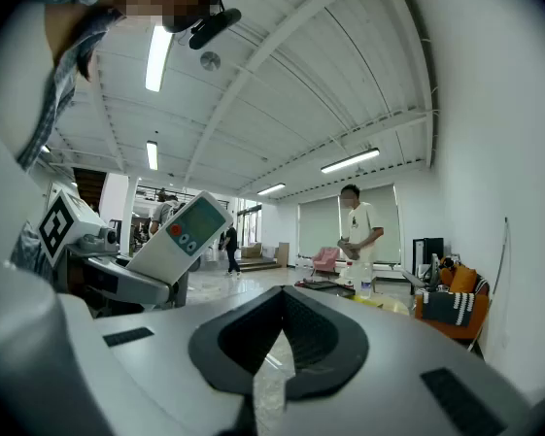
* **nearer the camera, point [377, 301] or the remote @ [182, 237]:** the remote @ [182, 237]
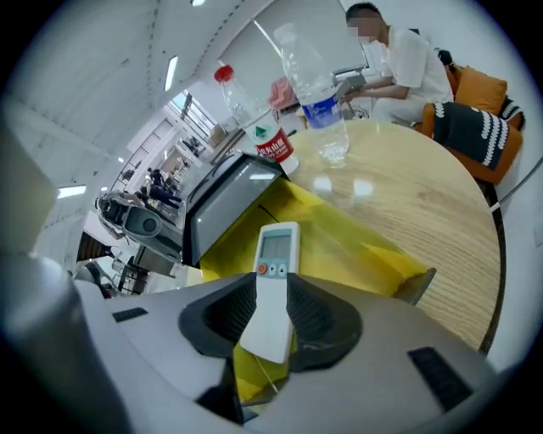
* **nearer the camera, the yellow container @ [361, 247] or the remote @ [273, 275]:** the yellow container
